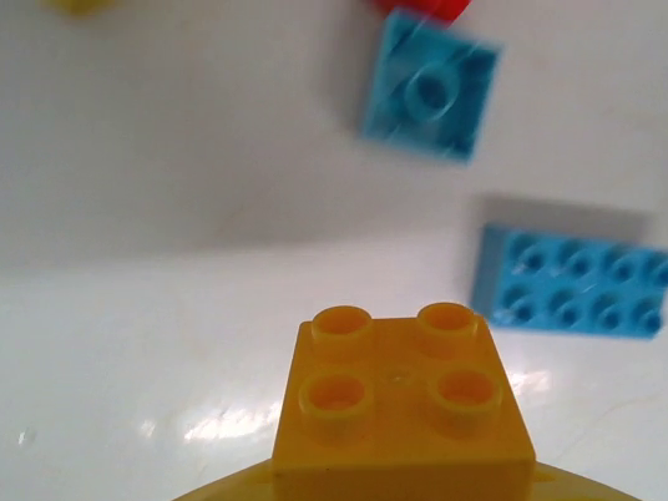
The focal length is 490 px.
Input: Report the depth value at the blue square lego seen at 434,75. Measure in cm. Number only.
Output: 13.1
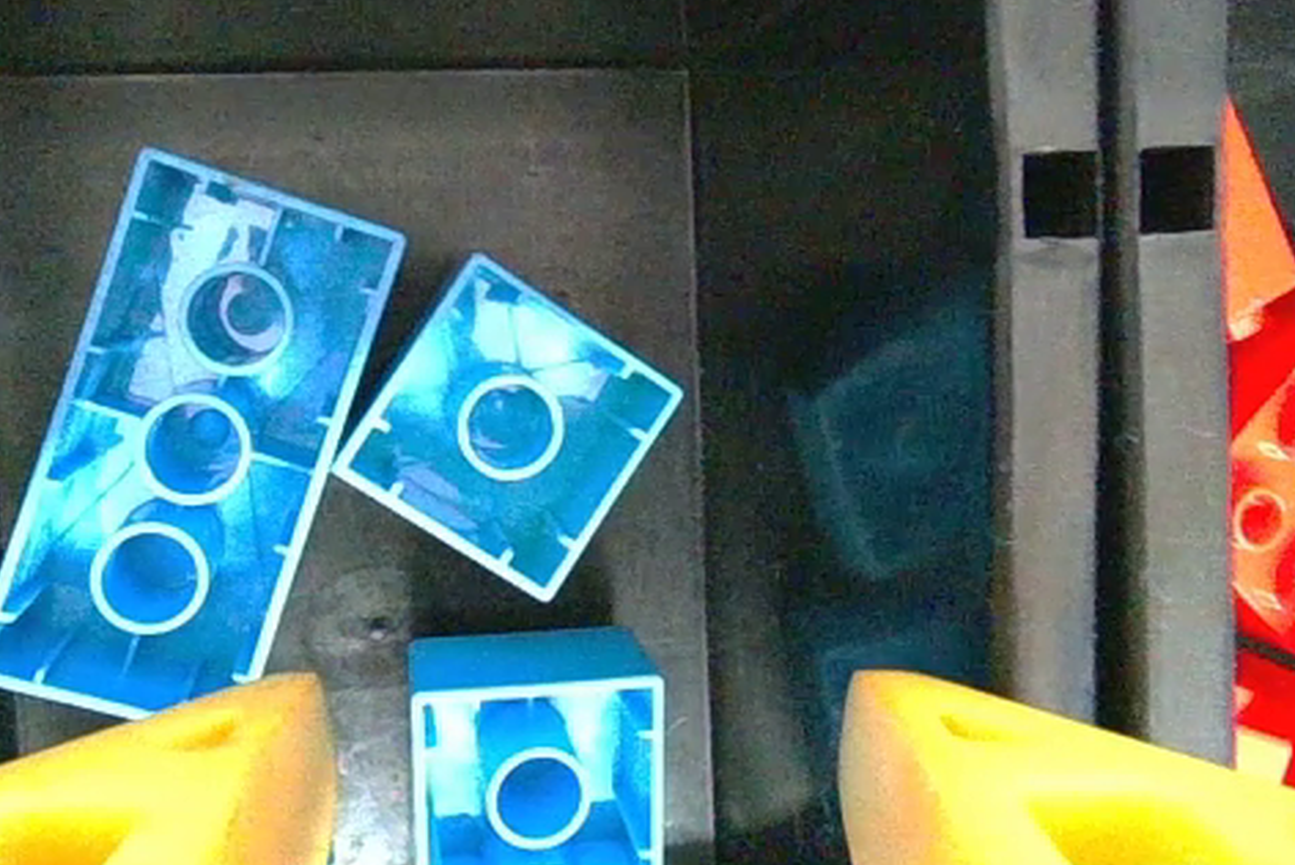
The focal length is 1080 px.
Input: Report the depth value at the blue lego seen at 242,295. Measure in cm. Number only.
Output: 13.0
